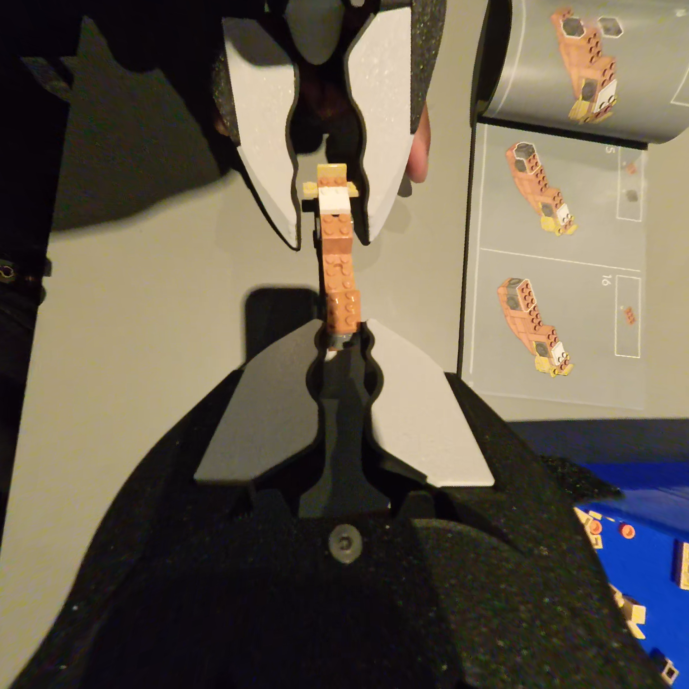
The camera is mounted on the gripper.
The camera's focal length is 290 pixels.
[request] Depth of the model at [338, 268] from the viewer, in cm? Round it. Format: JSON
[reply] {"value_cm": 15}
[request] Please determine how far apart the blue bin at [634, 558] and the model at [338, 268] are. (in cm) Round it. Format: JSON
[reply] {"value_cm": 26}
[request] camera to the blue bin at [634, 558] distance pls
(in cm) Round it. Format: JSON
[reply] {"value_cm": 18}
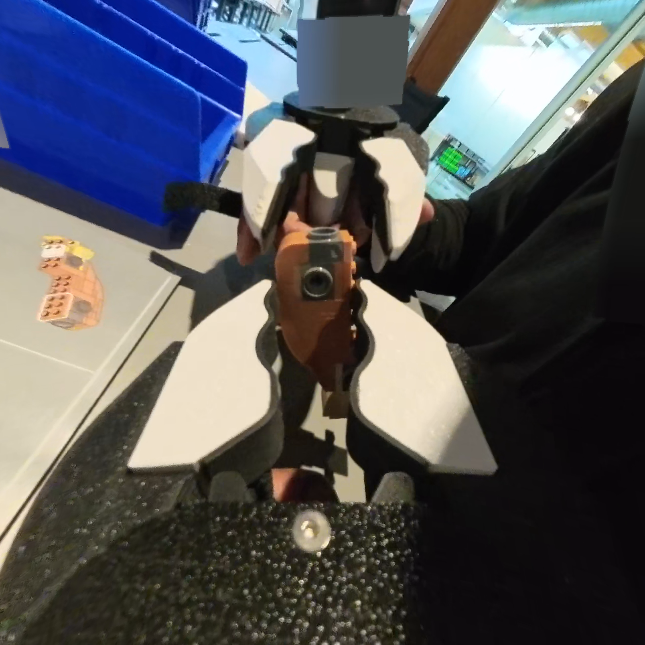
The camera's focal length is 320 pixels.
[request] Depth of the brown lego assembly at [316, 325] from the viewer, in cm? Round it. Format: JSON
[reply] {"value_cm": 13}
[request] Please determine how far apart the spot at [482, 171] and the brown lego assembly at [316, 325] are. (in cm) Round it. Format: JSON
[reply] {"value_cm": 447}
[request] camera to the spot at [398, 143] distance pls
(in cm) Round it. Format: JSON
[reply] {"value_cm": 18}
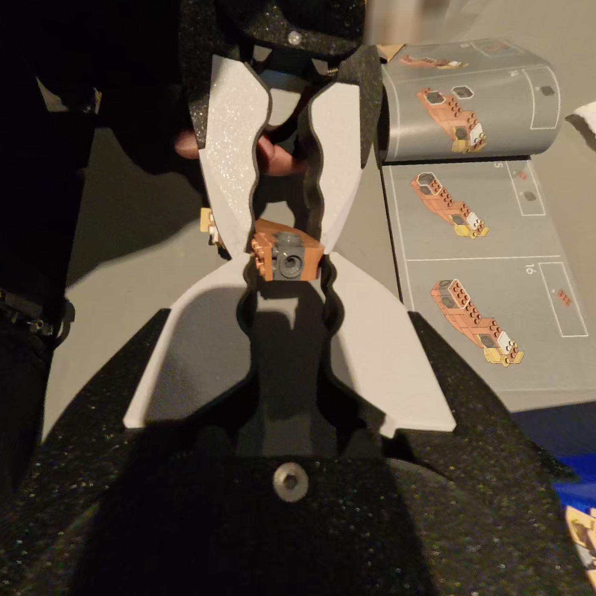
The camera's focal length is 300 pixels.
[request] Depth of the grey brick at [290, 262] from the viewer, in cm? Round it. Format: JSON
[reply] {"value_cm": 13}
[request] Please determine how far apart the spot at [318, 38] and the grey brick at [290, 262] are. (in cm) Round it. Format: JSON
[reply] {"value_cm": 10}
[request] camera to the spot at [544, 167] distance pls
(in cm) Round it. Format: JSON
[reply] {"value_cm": 25}
